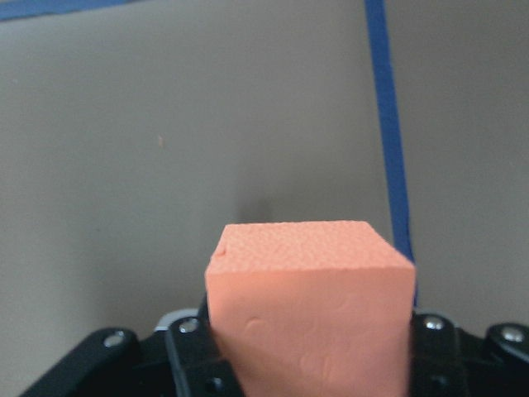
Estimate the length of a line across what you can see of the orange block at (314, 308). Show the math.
True span ≈ 5.6 cm
Opposite edges: (209, 308), (411, 308)
Apparent span = 411 − 209 = 202 px
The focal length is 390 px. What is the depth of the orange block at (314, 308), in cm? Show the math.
Distance = focal length × true span ÷ apparent span = 390 × 5.6 ÷ 202 = 10.8 cm
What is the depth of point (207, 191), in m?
0.174
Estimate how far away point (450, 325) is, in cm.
10.8
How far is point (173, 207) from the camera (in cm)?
17.5
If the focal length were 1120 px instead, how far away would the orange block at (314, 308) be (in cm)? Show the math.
Distance = focal length × true span ÷ apparent span = 1120 × 5.6 ÷ 202 = 31.0 cm
